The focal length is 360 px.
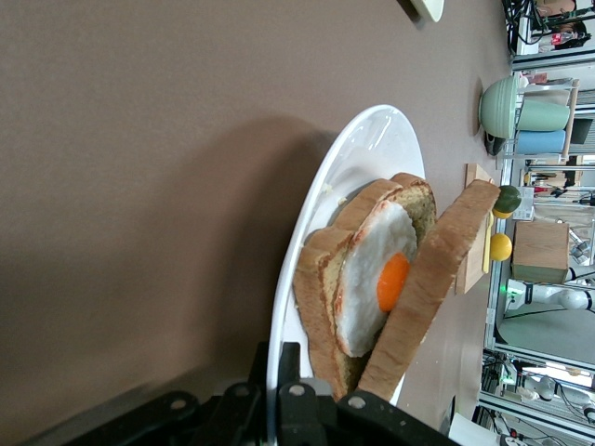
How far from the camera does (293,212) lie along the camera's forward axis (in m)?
0.18

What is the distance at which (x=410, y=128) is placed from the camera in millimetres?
213

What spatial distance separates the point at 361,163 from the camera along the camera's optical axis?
200mm

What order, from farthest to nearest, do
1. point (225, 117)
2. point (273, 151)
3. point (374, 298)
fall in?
1. point (374, 298)
2. point (273, 151)
3. point (225, 117)

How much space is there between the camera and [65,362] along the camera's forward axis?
96 millimetres

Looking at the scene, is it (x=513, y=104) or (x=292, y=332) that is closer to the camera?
(x=292, y=332)

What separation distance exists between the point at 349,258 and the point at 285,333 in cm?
4.6

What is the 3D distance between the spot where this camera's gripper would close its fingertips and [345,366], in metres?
0.04

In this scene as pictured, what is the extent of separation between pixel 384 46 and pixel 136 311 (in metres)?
0.25

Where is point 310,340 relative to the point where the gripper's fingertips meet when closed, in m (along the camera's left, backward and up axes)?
(-0.016, -0.017, 0.005)

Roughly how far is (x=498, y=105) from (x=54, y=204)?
0.74 meters

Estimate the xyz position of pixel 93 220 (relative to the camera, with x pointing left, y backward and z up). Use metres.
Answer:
(0.058, -0.100, 0.002)

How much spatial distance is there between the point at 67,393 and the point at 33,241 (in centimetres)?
4.3

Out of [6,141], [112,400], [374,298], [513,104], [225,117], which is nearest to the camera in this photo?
[6,141]

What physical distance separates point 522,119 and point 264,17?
100.3 centimetres

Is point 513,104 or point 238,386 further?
point 513,104

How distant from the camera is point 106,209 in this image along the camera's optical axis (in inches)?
4.04

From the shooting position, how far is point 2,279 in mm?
83

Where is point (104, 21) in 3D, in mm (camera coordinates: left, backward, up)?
(54, -98, 56)

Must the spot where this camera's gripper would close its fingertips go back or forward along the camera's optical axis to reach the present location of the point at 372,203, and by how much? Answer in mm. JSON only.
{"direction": "forward", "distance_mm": 23}

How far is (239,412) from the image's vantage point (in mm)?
106

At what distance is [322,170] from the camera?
0.459ft

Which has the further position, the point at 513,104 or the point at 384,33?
the point at 513,104

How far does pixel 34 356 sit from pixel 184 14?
0.365 feet

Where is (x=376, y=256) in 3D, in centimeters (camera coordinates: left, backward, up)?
(-3.8, -18.3, -1.5)

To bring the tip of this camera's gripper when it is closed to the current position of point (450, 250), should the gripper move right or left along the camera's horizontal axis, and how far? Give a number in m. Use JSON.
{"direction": "right", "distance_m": 0.068}

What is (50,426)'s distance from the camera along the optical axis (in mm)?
95
